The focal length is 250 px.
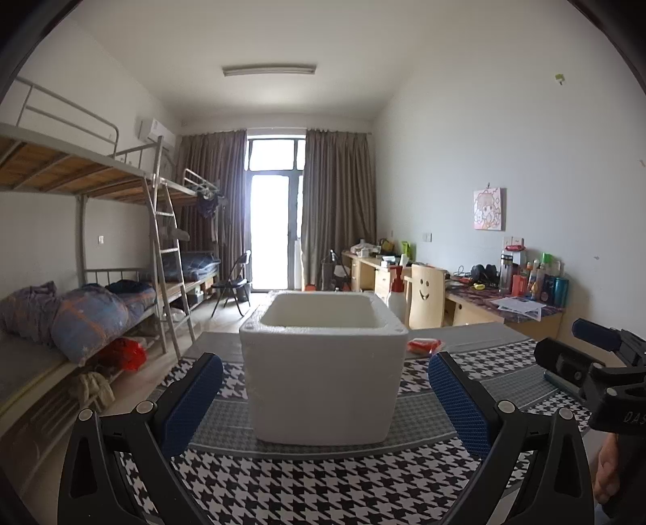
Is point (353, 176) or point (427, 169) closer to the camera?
point (427, 169)

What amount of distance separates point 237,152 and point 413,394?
4063 mm

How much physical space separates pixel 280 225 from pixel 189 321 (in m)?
2.334

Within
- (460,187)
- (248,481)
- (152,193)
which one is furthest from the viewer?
(460,187)

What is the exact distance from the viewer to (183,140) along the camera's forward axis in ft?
10.537

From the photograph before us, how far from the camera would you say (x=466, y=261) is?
5.630ft

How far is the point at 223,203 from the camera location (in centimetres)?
333.4

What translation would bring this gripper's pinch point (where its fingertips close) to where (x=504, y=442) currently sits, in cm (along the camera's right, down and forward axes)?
(5.1, 1.1, -8.5)

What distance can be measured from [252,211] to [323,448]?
12.814 ft

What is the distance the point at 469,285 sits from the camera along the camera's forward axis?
1.258 m

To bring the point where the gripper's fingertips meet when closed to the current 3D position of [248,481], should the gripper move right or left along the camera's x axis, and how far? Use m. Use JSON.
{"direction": "left", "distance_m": 0.081}

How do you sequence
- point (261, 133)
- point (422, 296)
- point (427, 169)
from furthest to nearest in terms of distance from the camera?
point (261, 133)
point (427, 169)
point (422, 296)

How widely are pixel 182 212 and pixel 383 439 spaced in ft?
13.700

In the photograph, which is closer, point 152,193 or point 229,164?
point 152,193

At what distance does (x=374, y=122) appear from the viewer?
11.541 feet

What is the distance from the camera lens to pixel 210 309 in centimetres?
298.6

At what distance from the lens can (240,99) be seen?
282.8cm

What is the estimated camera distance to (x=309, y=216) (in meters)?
3.743

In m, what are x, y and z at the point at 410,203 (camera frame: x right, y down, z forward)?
(0.982, -0.895, 2.651)

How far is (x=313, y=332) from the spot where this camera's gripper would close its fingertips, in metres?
0.103

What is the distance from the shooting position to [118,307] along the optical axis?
0.996m

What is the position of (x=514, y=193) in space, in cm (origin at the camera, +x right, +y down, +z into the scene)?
(118.6, -54.5, 114.3)

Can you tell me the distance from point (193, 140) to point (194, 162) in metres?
0.426

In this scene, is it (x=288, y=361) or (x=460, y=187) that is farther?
(x=460, y=187)

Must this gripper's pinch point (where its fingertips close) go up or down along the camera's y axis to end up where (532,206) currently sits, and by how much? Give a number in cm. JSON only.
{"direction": "up", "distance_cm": 46.5}

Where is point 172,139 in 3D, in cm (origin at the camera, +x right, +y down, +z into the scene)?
(-236.7, -219.0, 285.8)

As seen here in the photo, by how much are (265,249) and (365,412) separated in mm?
3823
